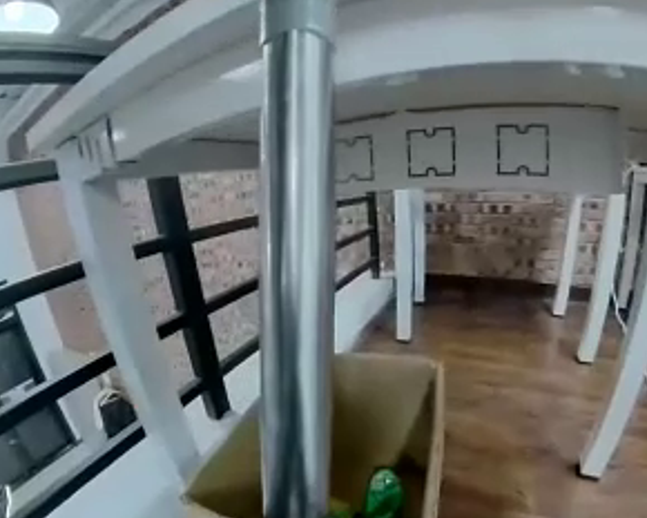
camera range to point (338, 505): 20.2 inches
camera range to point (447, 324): 55.4 inches
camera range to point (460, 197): 71.1 inches
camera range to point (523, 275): 68.1 inches
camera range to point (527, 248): 66.9 inches
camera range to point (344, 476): 25.3 inches
